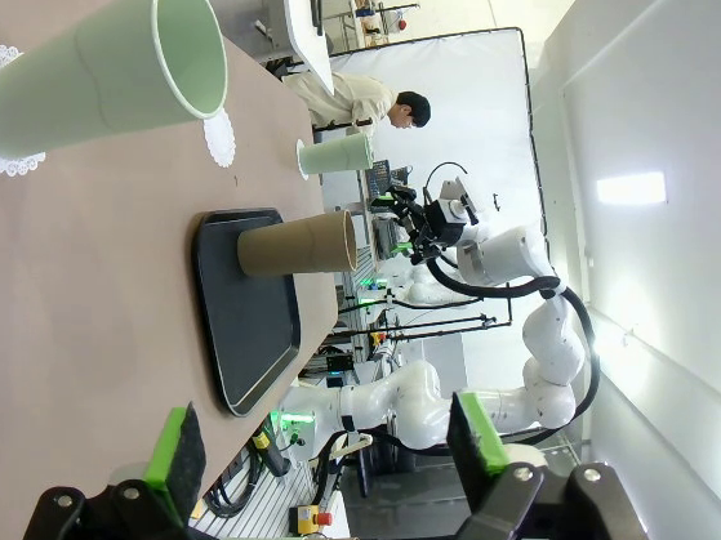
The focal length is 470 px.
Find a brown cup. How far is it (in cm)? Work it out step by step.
Location: (315, 242)
Edge pixels: (292, 221), (300, 272)
Size in pixels = √((300 − 292)² + (272 − 221)²) = 52 px
Actual size ≈ 6.9 cm
Depth = focal length × actual size / size in pixels = 470 × 6.9 / 52 = 62.4 cm
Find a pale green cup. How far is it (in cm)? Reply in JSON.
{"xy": [139, 65], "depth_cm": 19.8}
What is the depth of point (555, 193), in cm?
394.1
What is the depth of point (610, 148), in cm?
302.4
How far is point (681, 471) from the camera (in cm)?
212.3
